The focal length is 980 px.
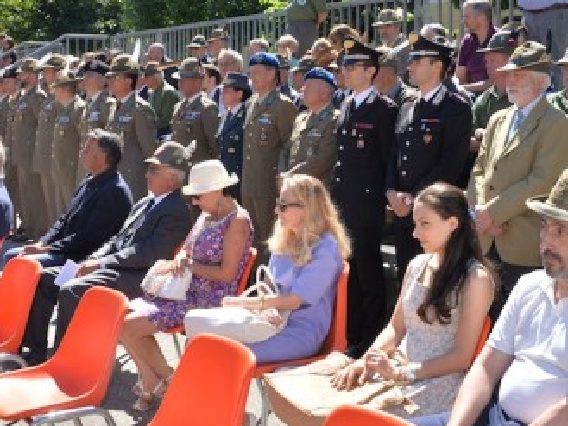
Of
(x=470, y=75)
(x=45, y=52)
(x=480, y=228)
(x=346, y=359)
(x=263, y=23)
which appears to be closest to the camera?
(x=346, y=359)

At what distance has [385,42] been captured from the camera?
9.34 metres

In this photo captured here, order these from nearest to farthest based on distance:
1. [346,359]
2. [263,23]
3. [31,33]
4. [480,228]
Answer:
[346,359]
[480,228]
[263,23]
[31,33]

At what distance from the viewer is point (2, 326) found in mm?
5595

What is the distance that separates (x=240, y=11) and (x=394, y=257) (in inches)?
521

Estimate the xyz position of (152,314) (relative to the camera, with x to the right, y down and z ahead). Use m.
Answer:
(-0.74, 0.58, 5.65)

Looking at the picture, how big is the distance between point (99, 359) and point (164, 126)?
629 centimetres

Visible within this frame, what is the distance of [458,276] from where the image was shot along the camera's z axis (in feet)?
13.6

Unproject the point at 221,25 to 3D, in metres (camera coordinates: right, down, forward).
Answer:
(-0.97, -2.92, 15.12)

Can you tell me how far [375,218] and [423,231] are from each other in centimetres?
232

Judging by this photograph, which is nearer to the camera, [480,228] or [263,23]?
[480,228]

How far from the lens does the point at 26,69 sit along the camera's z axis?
12.2 metres

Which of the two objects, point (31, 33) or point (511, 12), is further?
point (31, 33)

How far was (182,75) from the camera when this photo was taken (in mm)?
9508

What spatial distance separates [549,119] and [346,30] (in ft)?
12.7

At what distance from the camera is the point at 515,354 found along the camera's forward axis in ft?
12.2

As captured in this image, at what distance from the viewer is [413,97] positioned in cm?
643

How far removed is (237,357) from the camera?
3.64m

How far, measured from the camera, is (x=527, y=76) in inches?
215

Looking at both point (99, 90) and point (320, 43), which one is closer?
point (320, 43)

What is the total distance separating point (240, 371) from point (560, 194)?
4.40ft

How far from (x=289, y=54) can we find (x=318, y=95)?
356cm

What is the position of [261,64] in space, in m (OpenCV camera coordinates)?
(-0.18, -1.21, 7.95)
